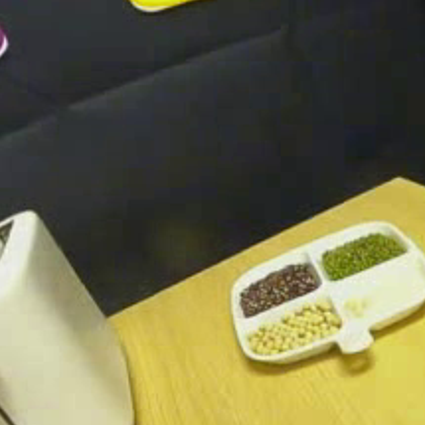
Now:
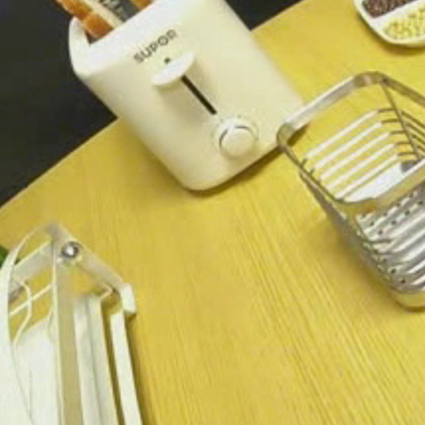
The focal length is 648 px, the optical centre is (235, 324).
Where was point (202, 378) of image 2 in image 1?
out of view
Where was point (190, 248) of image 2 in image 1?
out of view
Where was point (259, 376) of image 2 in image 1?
out of view
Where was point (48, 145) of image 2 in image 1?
out of view
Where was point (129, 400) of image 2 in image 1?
out of view
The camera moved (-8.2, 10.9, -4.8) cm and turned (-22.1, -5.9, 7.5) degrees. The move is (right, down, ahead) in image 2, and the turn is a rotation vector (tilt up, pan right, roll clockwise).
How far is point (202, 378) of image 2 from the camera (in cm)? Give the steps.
Match in image 1: out of view, so can't triangulate
Estimated depth ~ 40.0 cm
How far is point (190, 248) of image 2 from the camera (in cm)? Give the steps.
Match in image 1: out of view, so can't triangulate
Estimated depth ~ 48.5 cm
